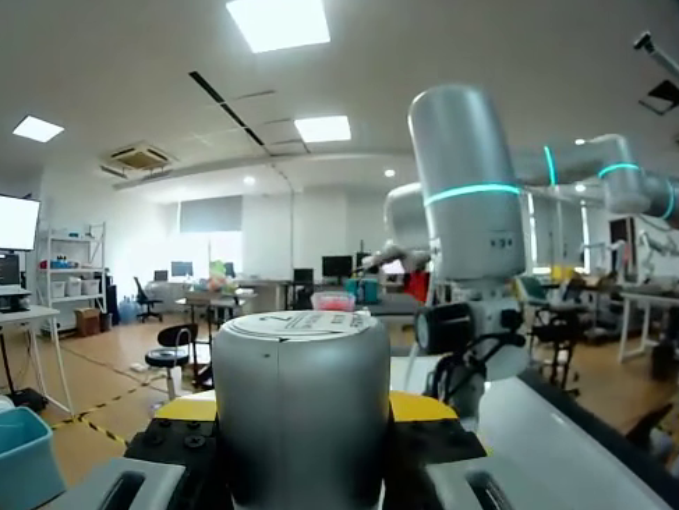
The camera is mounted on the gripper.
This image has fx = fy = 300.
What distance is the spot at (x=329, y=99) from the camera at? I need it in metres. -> 2.67 meters, roughly.
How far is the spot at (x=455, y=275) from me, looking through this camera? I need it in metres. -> Somewhere near 0.24 meters.
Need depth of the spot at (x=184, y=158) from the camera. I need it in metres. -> Approximately 3.75 meters.
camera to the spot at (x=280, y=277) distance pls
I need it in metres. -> It's about 5.12 meters away.
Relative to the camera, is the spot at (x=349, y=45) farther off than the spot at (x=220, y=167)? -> no
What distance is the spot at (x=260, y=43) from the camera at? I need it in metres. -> Roughly 1.66 meters.
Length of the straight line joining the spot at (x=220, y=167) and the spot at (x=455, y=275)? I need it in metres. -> I'd say 4.48 meters.
